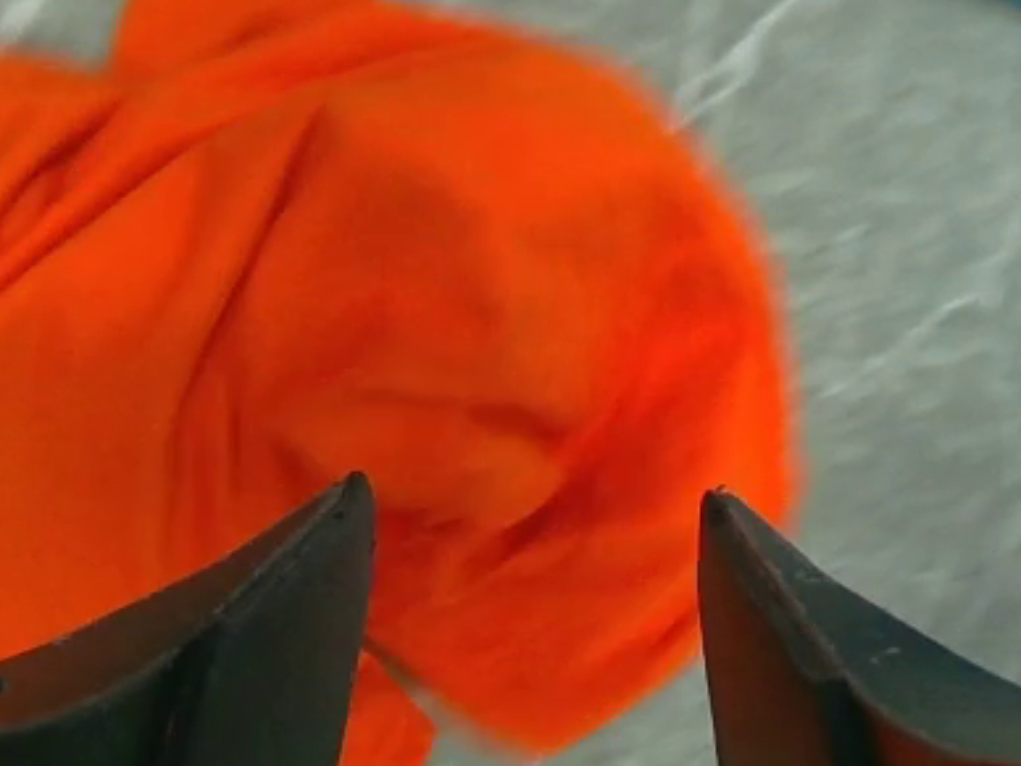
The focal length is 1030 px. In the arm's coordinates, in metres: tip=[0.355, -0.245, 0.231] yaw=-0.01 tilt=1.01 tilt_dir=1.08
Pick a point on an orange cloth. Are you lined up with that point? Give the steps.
Orange cloth: at (72, 317)
Where the gripper would land, going straight down: (205, 434)
Gap right in the image ≈ -0.033 m
Gap up in the image ≈ 0.031 m
Image right, in the arm's axes = (cos(yaw), sin(yaw)) = (cos(-0.01), sin(-0.01)) = (1.000, -0.010)
Image up, in the arm's axes = (-sin(yaw), cos(yaw)) = (0.010, 1.000)
Move = gap right × image right + gap up × image up = -0.033 × (1.000, -0.010) + 0.031 × (0.010, 1.000) = (-0.033, 0.031) m
New position = tip + move = (0.355, -0.245) + (-0.033, 0.031) = (0.322, -0.214) m
Distance to move = √((-0.033)² + 0.031²) = 0.045 m
Lined up (within 0.02 m)? 0.045 ≥ 0.02, so no
